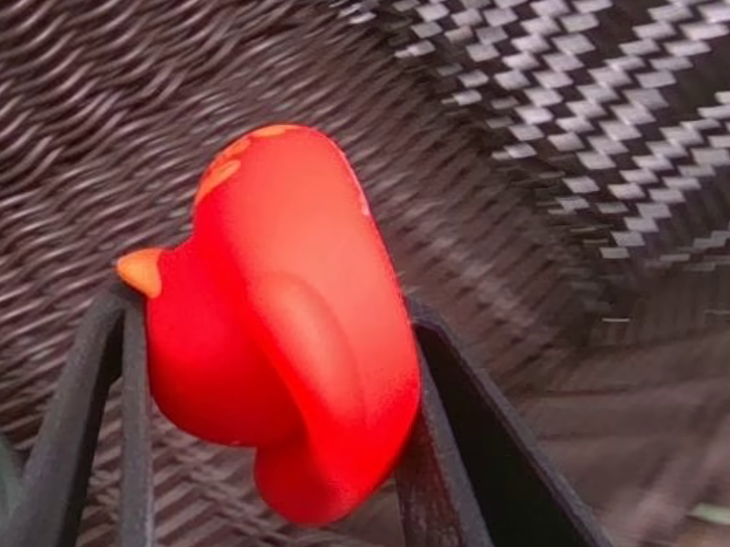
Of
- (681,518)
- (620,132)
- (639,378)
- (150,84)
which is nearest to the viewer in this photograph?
(681,518)

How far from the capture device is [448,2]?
251 mm

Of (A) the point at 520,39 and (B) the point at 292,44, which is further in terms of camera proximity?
(B) the point at 292,44

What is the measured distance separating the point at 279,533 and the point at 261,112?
11.9cm

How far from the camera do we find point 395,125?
261 millimetres

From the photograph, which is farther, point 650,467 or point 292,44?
point 292,44

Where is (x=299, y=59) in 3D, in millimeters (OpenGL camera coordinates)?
(-20, 62, -266)

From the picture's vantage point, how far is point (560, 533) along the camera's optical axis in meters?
0.092

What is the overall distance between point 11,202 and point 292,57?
3.63 inches

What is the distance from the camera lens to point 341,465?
10.4 cm

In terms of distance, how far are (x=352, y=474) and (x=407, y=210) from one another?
0.151 metres

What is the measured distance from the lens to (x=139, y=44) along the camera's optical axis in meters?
0.240

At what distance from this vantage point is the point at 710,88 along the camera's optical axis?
0.682 feet

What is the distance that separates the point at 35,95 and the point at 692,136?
0.522 ft

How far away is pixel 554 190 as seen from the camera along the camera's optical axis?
250 mm

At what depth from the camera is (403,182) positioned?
9.97 inches

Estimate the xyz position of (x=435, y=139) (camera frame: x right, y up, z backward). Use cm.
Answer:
(1.8, 3.7, -26.1)

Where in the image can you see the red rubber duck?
(279,371)
